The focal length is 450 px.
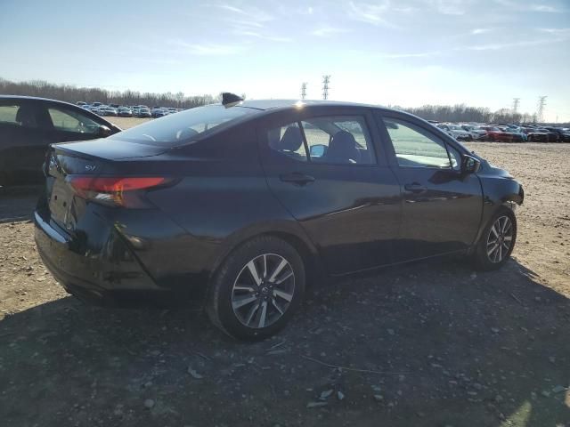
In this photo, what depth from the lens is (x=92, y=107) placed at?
246ft

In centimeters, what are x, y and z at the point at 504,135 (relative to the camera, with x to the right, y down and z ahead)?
(2163, -768, 4481)

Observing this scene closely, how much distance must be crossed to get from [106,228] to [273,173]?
44.3 inches

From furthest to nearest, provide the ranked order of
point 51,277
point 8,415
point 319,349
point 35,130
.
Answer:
point 35,130 > point 51,277 > point 319,349 > point 8,415

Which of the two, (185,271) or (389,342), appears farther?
(389,342)

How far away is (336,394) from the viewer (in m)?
2.72

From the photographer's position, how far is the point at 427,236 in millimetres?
4035

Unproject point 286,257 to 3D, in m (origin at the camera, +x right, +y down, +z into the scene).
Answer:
(0.01, 0.31, 3.17)

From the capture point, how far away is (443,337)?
346 centimetres

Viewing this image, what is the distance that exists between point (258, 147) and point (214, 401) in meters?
1.63

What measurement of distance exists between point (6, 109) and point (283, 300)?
596 cm

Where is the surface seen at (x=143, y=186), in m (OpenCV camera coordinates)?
(-0.82, -0.16, 2.64)

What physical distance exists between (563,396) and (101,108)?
263ft

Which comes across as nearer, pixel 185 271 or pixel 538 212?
pixel 185 271

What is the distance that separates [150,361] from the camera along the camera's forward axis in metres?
2.94

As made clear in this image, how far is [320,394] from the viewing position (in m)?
2.71

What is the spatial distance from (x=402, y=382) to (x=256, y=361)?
0.95m

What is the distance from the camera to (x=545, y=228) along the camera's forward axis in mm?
6840

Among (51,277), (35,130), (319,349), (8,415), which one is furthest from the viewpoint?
(35,130)

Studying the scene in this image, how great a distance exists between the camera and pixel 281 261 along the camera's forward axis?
3.17m

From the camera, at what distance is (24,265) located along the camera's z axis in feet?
14.3

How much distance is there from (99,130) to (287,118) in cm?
526

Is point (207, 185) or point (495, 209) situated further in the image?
point (495, 209)
